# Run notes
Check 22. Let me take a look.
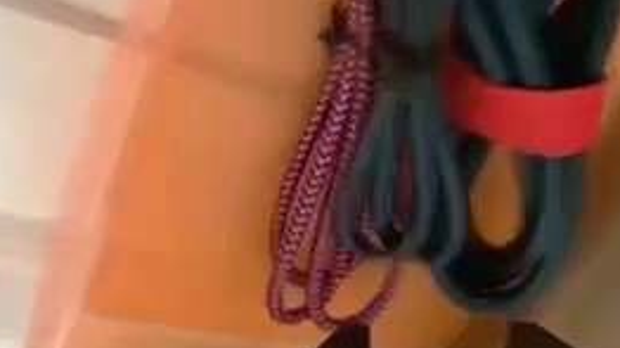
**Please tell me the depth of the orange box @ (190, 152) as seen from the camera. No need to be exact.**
approx. 7 inches

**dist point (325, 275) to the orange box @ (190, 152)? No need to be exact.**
approx. 2 inches

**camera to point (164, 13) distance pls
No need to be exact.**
approx. 6 inches

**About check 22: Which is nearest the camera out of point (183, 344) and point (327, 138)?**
point (327, 138)

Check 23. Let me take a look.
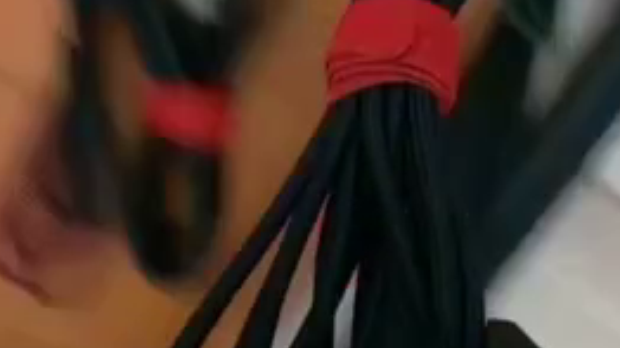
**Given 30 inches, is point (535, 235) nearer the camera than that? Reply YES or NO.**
YES

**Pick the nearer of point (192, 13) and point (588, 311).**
point (192, 13)

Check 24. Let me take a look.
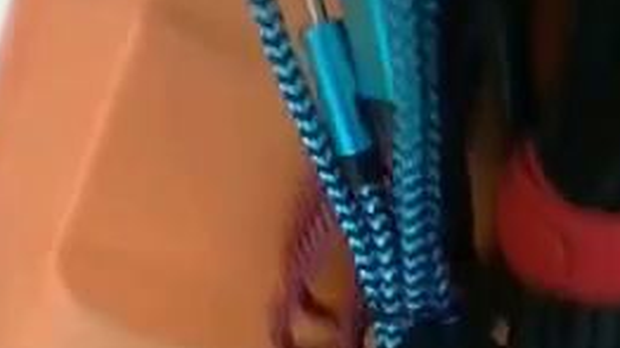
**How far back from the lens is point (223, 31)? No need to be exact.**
approx. 5 inches

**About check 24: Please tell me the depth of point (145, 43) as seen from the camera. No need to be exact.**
approx. 5 inches

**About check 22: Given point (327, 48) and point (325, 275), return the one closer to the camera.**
point (327, 48)

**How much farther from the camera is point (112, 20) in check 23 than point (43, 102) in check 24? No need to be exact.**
4 inches

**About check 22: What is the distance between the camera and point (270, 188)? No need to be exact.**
approx. 7 inches

